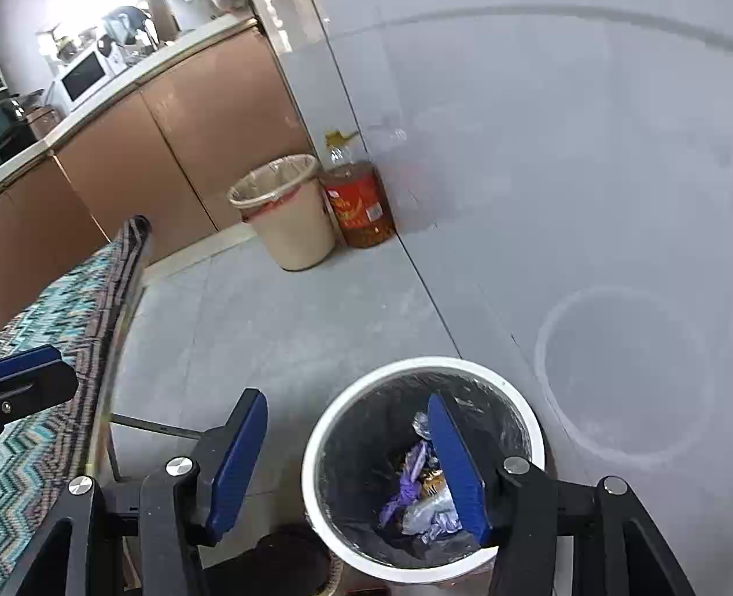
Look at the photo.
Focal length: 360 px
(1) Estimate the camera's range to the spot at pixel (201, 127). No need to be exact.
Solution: The distance from the camera to the spot at pixel (201, 127) is 1.01 m.
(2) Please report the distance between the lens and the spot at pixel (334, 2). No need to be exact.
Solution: Relative to the camera, the spot at pixel (334, 2) sits at a depth of 0.48 m.
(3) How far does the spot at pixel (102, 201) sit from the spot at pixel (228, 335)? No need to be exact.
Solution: The vector from the spot at pixel (228, 335) to the spot at pixel (102, 201) has a length of 0.78 m.
